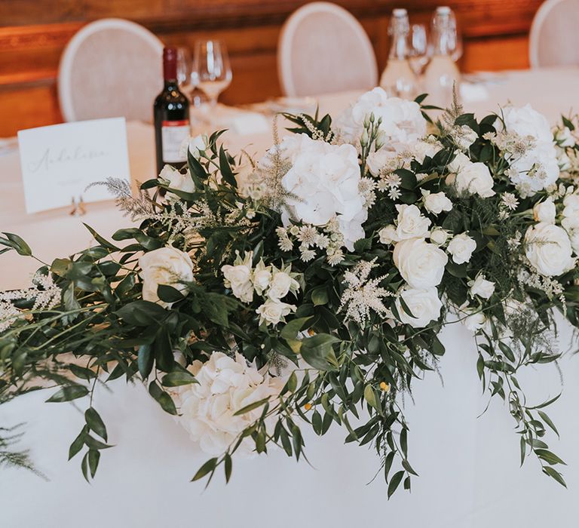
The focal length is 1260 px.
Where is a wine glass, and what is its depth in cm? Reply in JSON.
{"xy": [212, 69], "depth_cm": 337.6}
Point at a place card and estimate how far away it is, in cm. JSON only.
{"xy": [71, 161], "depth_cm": 264.0}
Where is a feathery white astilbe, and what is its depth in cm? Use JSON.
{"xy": [363, 293], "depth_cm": 199.9}
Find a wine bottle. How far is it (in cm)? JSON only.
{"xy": [171, 117], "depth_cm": 276.3}
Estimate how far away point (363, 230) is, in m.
2.080
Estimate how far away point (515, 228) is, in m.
2.179
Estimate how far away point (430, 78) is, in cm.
350.2
